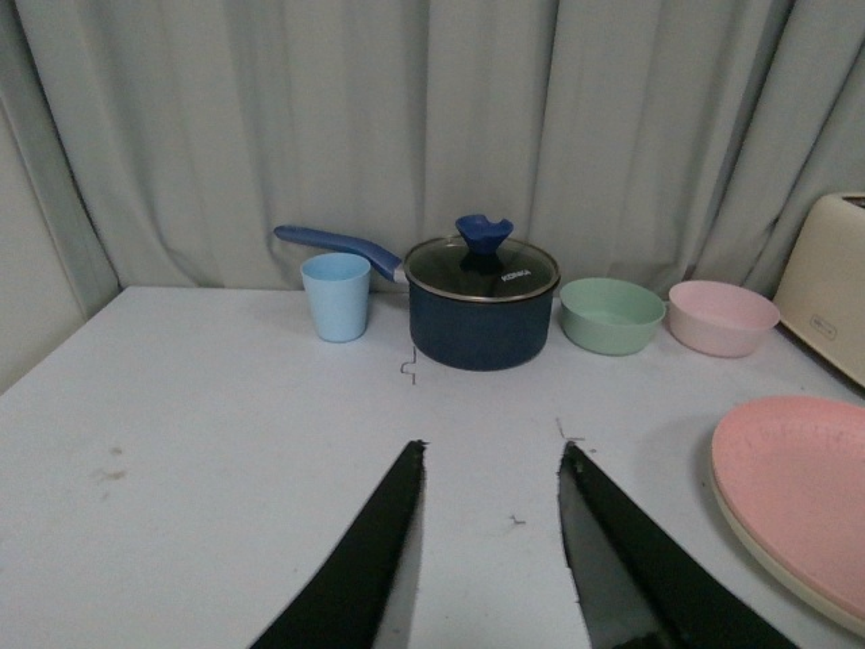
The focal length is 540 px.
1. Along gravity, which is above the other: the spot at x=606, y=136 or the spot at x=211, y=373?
spot at x=606, y=136
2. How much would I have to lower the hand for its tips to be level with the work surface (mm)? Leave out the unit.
267
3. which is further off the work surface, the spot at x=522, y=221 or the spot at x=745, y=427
spot at x=522, y=221
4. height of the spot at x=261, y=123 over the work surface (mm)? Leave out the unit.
224
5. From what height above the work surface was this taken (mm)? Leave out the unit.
338
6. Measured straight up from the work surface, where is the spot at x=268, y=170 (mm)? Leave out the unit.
170
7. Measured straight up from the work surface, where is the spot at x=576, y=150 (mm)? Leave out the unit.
204
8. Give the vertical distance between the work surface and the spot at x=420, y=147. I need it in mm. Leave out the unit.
200
